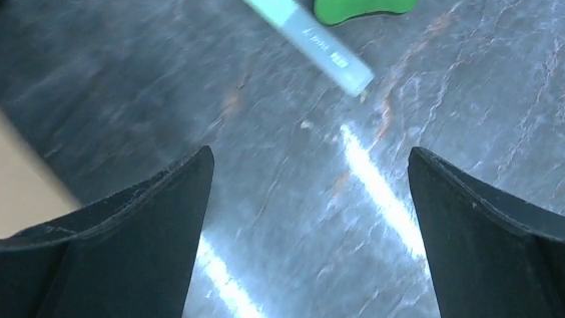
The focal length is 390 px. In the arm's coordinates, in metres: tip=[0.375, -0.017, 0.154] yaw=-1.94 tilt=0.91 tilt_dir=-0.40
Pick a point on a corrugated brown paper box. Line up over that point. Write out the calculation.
Corrugated brown paper box: at (32, 197)
Where the gripper would land: (305, 138)
Offset right in the picture ≈ -0.124 m
Offset up in the picture ≈ -0.019 m
Picture right, in the arm's axes = (cos(yaw), sin(yaw)) = (cos(-1.94), sin(-1.94)) = (-0.361, -0.933)
Picture up, in the arm's axes = (-sin(yaw), cos(yaw)) = (0.933, -0.361)
Move = offset right · picture right + offset up · picture up = -0.124 · (-0.361, -0.933) + (-0.019) · (0.933, -0.361) = (0.027, 0.123) m
Goal = tip + move = (0.375, -0.017) + (0.027, 0.123) = (0.402, 0.106) m
Distance to move = √(0.027² + 0.123²) = 0.126 m
Already lined up (within 0.02 m)? 0.126 ≥ 0.02, so no
